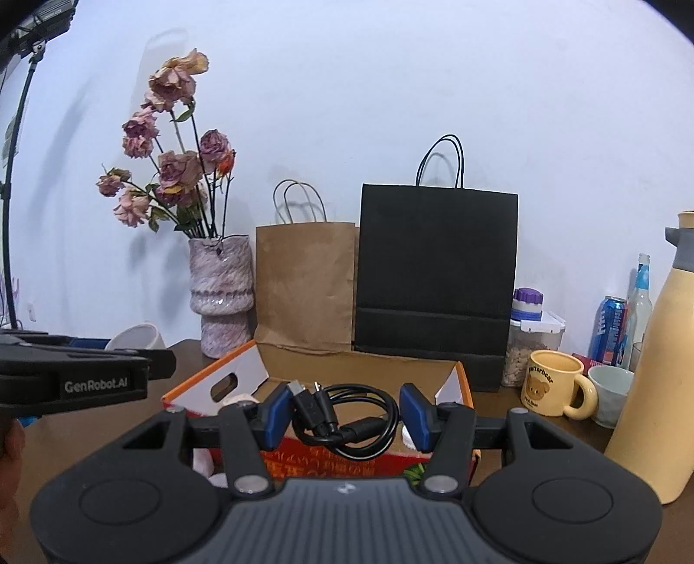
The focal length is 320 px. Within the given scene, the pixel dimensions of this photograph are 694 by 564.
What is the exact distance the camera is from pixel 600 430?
35.4 cm

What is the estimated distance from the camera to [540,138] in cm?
49.3

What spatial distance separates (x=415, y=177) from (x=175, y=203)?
0.448m

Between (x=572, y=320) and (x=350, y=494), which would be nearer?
(x=350, y=494)

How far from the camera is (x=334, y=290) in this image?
58.4cm

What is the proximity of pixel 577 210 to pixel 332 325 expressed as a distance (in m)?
0.555

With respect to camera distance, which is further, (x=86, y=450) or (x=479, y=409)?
(x=479, y=409)

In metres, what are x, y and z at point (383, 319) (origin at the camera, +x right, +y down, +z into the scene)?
(0.058, 0.010, 0.530)

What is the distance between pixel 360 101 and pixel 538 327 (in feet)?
1.790

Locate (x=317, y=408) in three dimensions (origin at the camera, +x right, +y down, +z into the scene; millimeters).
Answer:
(-13, 40, 131)

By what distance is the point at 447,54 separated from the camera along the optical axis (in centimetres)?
48.5

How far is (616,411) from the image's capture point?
0.334 metres

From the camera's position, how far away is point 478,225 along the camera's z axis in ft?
1.524

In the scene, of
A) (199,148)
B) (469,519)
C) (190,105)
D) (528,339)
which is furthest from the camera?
(528,339)

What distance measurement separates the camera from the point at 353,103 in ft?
1.825

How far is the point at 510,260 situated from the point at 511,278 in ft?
0.091

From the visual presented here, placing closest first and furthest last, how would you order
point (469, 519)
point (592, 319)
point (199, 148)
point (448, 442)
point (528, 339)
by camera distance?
point (469, 519) → point (448, 442) → point (199, 148) → point (528, 339) → point (592, 319)

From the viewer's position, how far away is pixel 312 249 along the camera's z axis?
1.920 feet

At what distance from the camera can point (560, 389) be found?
400 millimetres

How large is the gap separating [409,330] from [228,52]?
2.599ft

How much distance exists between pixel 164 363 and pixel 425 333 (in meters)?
0.433

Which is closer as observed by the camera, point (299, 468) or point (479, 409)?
point (299, 468)

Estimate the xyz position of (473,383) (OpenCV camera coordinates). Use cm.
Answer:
(21.5, 11.9, 51.5)
